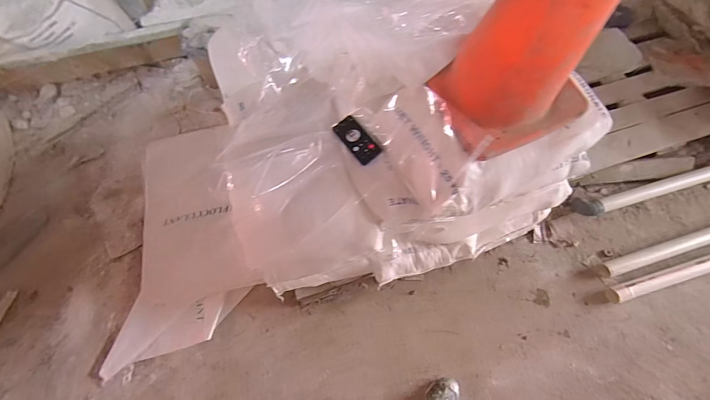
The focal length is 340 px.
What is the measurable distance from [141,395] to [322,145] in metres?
1.104

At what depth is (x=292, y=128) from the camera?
3.358 feet

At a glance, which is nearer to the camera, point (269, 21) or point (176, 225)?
point (269, 21)

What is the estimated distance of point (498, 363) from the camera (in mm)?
1231

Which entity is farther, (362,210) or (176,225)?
(176,225)

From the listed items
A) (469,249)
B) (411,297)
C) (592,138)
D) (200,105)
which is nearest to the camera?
(592,138)

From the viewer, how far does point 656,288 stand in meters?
1.260

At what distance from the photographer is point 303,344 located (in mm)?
1272

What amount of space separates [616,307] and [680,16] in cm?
124.1

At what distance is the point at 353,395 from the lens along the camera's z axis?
1174 millimetres

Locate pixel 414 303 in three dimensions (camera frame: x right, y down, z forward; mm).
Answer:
(229, 399, 1312)

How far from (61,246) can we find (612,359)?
2.208m

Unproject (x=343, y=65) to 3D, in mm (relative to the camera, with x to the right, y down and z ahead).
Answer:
(-37, -416, 1051)

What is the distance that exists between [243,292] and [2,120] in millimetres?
1432

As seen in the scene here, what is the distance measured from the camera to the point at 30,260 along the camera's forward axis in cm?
143.0

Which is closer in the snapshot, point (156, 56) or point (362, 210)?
point (362, 210)

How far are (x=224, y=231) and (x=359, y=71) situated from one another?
34.74 inches

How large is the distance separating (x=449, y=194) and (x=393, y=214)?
0.155 m

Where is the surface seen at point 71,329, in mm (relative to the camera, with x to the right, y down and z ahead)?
(-1084, 496, 1297)

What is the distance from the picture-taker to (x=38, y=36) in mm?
1458

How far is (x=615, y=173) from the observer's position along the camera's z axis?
139.9cm

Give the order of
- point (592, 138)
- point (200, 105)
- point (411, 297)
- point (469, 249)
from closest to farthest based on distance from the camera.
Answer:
point (592, 138), point (469, 249), point (411, 297), point (200, 105)

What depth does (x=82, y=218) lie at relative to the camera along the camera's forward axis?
1487 mm
